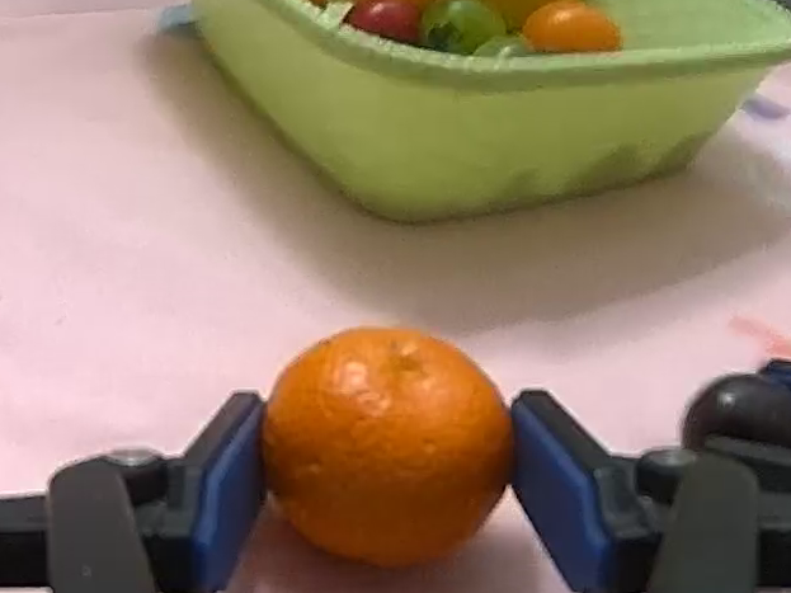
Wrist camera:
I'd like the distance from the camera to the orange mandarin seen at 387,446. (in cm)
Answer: 13.0 cm
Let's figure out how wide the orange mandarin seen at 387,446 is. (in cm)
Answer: 3.7 cm
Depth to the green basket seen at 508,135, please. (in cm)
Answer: 22.0 cm
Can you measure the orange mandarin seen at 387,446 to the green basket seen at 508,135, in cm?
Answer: 10.5 cm
